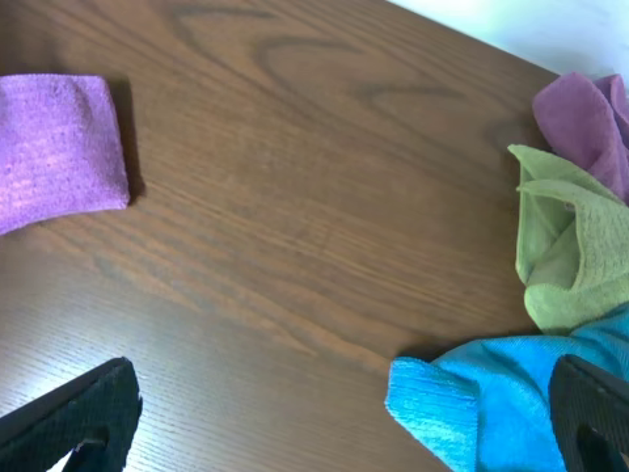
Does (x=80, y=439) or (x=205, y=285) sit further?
(x=205, y=285)

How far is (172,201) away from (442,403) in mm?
282

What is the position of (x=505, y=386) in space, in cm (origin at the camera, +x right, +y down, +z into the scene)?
(15.7, 12.3, 34.0)

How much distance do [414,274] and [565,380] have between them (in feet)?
1.00

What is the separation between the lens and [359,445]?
363mm

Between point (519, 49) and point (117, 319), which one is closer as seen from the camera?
point (117, 319)

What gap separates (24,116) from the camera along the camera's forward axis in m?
0.34

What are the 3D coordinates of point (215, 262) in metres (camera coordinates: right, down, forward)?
(-0.086, 0.023, 0.378)

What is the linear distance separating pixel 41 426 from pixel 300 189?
0.33 m

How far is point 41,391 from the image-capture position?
1.162 feet

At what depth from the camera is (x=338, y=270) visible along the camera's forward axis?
0.38 metres

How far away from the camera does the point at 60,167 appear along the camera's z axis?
1.129 ft

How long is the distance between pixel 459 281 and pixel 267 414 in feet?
0.68

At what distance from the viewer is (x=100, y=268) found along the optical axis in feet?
1.22

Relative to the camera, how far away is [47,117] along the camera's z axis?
0.34 meters

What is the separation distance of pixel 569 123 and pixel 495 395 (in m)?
0.26

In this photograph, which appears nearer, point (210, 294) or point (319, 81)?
point (210, 294)

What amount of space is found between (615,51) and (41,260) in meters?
0.55

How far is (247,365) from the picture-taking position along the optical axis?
1.204 ft

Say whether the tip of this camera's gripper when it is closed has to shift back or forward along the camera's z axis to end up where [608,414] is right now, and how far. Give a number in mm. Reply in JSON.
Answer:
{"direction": "back", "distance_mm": 23}

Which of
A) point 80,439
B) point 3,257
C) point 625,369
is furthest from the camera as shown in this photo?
point 3,257

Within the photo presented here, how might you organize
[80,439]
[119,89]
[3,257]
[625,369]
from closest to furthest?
[80,439] < [625,369] < [3,257] < [119,89]

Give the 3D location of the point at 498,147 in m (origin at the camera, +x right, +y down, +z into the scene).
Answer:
(0.183, -0.088, 0.411)

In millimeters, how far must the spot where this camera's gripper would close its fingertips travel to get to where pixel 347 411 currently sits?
297

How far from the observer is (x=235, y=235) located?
382 millimetres

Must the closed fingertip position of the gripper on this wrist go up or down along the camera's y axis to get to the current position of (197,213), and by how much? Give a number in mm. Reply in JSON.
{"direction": "up", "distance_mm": 55}

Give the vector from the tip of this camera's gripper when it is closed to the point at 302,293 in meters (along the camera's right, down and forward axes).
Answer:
(-0.015, 0.016, 0.284)
